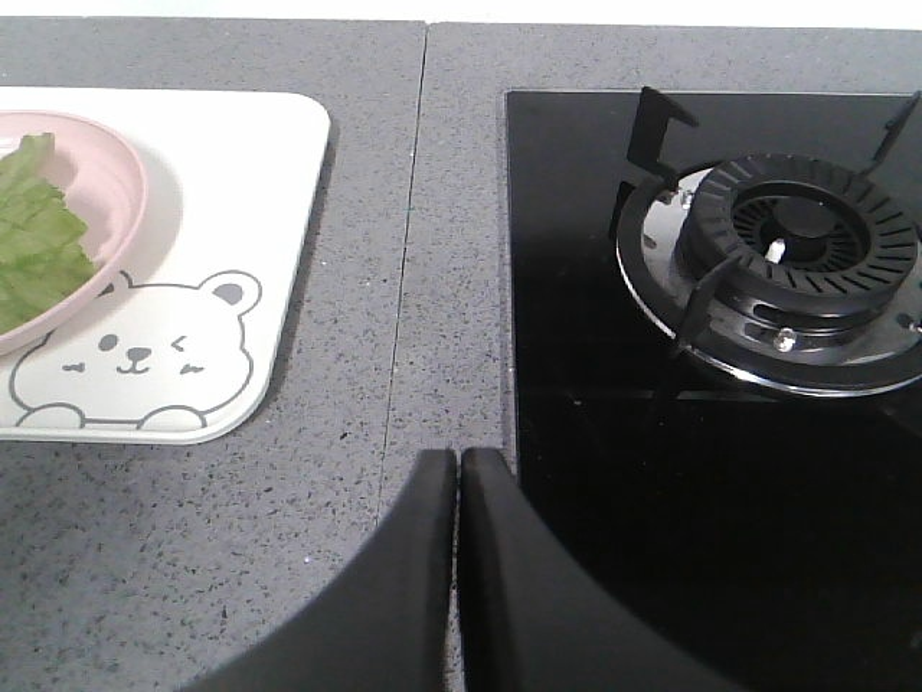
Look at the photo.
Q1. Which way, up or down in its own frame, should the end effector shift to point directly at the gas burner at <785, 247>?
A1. down

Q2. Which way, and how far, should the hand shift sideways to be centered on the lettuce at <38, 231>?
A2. left 0.220 m

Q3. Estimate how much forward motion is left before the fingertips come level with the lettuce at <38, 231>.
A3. about 0.274 m

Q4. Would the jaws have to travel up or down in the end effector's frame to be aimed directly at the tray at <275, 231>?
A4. down

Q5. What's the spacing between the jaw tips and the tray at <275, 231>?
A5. about 0.324 m

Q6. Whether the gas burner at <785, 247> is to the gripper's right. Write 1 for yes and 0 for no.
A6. 1

